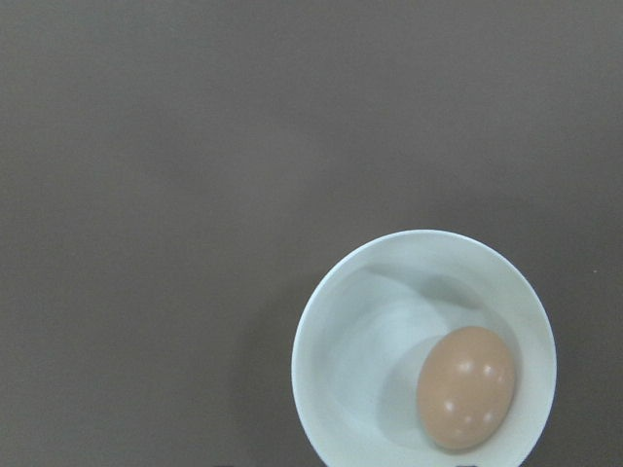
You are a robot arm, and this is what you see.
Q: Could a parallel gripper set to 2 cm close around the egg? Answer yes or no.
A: no
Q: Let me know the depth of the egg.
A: 21.1 cm
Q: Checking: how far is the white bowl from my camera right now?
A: 24.7 cm
